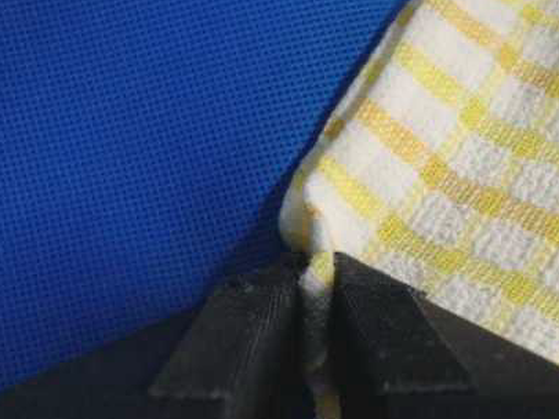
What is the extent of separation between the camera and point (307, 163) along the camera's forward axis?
171 mm

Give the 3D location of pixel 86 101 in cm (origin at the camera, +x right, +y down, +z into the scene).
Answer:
(-3.7, -2.1, 17.0)

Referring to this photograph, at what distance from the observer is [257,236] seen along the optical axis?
163 mm

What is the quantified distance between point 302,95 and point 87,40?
0.044 m

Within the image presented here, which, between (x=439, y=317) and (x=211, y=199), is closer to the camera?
(x=439, y=317)

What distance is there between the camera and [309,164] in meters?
0.170

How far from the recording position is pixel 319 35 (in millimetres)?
171

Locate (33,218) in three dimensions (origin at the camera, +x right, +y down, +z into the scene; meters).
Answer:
(-0.045, 0.002, 0.163)

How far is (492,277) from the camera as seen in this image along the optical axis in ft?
0.546

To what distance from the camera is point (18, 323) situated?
0.513 ft

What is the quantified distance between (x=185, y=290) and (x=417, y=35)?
0.224 ft

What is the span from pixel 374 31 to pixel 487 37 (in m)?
0.023

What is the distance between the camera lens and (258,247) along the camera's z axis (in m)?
0.164

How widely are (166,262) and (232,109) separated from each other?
0.032 meters

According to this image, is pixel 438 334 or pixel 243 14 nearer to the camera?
pixel 438 334

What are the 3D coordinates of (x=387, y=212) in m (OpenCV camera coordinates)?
(0.021, 0.001, 0.172)

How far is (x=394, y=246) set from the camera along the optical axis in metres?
0.171

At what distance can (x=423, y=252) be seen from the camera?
0.170 meters

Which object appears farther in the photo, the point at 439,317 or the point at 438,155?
the point at 438,155

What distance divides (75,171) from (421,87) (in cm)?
6.9
